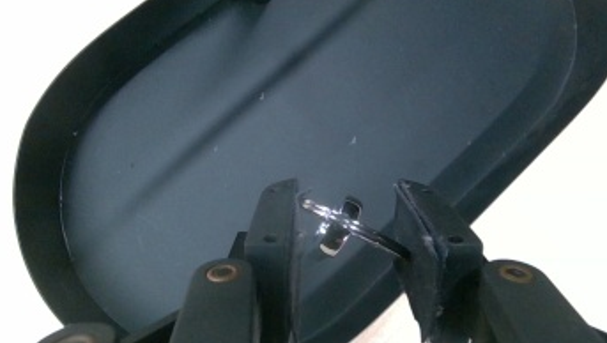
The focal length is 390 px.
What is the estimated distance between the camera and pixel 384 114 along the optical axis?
0.625ft

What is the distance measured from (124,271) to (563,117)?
0.218m

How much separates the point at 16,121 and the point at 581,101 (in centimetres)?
26.2

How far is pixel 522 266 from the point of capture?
0.234ft

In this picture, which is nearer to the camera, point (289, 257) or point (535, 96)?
point (289, 257)

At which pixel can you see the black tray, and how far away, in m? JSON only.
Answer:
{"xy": [69, 152], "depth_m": 0.171}

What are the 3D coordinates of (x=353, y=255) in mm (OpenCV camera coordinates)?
(23, 39, 177)

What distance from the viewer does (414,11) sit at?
0.202m

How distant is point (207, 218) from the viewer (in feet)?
0.568

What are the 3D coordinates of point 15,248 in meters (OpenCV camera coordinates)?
(-0.122, 0.033, 0.163)

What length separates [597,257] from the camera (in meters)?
0.190

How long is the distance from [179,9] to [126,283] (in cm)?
12.4

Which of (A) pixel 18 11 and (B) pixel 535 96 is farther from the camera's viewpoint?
(B) pixel 535 96

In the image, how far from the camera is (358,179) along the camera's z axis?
183 millimetres

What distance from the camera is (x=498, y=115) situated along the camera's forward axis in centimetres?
19.8

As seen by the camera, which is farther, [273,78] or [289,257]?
[273,78]

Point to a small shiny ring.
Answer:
(344, 220)

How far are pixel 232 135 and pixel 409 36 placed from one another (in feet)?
0.341

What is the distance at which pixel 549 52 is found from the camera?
0.681ft
